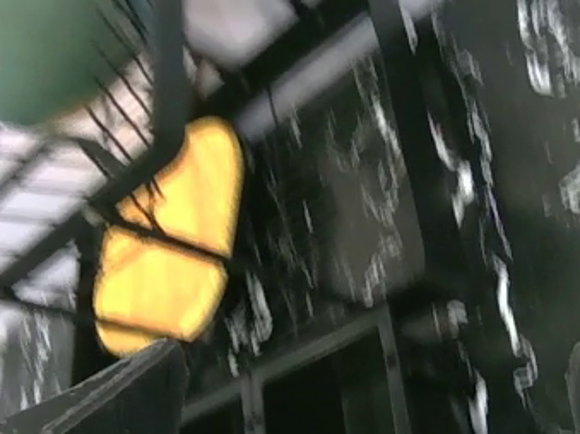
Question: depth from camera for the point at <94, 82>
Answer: About 38.2 centimetres

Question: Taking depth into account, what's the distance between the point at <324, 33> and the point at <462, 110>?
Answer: About 14.9 centimetres

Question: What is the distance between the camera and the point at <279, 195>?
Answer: About 62.2 centimetres

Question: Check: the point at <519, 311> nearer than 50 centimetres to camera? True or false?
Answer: True

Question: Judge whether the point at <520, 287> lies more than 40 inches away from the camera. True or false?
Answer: False

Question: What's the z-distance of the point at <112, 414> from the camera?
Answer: About 11.2 centimetres

